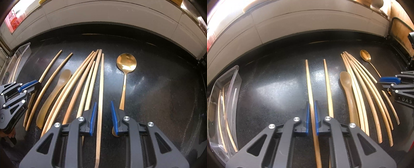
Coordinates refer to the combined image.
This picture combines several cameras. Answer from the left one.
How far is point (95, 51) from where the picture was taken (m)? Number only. 0.182
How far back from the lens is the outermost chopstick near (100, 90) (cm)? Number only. 13.8
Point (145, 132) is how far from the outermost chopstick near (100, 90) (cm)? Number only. 9.8
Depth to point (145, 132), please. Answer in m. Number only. 0.059
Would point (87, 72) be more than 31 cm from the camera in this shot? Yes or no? No
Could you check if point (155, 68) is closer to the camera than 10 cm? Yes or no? No
